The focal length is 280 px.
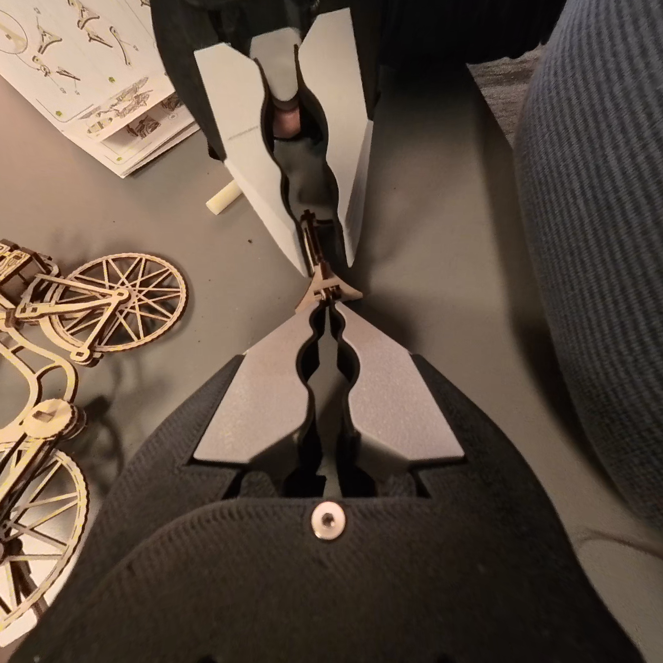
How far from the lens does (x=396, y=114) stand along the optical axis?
0.708 feet

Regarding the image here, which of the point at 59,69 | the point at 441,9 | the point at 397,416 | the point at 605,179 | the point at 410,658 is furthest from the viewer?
the point at 59,69

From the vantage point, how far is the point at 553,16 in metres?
0.20

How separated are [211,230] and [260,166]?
3.03 inches

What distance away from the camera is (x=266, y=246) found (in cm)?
18.0

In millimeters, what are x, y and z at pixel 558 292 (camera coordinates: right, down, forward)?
(96, -16, 117)

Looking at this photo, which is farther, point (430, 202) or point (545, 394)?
point (430, 202)

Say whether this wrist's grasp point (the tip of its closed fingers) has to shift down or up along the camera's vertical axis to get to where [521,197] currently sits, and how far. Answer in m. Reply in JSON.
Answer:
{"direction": "up", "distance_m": 0.057}

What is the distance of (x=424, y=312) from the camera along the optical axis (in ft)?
0.52

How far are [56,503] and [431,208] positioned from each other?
262 mm

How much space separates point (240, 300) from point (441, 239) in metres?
0.13

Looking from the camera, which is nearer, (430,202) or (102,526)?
(102,526)

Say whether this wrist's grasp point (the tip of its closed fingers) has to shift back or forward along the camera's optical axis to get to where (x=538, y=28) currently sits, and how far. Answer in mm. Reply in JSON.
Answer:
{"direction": "forward", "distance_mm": 50}

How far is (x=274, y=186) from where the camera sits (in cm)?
12.9

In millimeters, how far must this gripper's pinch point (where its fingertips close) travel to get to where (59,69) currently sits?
290

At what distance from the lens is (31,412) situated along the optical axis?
11.8 centimetres

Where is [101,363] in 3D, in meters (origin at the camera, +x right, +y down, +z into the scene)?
(-0.130, 0.018, 0.158)

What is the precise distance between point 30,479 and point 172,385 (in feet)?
0.20

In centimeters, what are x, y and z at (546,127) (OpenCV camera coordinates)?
(10.1, -9.5, 13.0)

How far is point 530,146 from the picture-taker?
141 millimetres

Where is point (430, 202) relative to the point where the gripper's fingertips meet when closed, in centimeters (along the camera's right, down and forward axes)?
(6.6, -7.1, 3.4)

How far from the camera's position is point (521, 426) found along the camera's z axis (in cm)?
13.7

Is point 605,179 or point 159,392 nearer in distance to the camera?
point 605,179

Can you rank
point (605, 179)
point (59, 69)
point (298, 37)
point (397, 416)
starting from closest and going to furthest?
point (397, 416)
point (605, 179)
point (298, 37)
point (59, 69)

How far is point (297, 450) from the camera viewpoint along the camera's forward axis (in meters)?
0.07

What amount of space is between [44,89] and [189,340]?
0.795 ft

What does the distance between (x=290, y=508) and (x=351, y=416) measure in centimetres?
2.8
